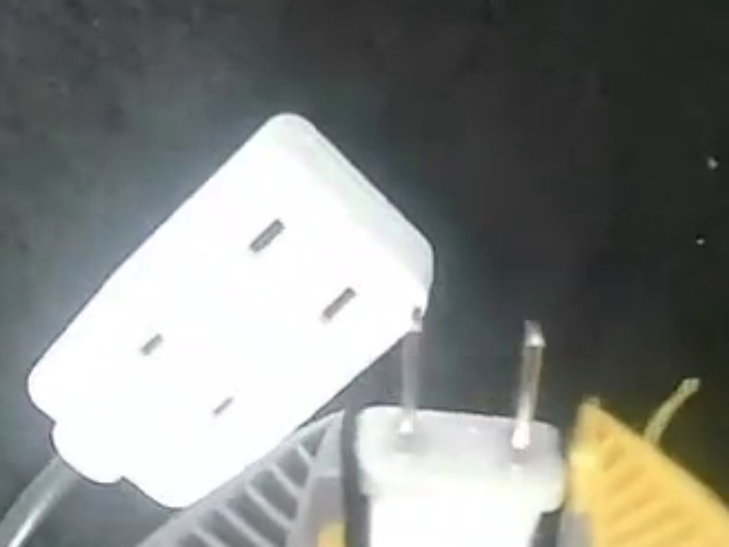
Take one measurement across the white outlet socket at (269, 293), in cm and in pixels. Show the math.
True size ≈ 5.9 cm
Opposite edges: (84, 474), (375, 190)
Size in the image = sqrt((375 - 84)^2 + (474 - 190)^2) = 407 px
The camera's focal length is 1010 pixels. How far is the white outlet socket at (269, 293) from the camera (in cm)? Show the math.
Distance = focal length * true size / size in the image = 1010 * 5.9 / 407 = 14.6 cm
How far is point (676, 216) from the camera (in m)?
0.151
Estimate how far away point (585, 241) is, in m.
0.152
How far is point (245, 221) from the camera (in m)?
0.130
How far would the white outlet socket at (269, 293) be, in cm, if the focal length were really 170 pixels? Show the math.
Distance = focal length * true size / size in the image = 170 * 5.9 / 407 = 2.5 cm
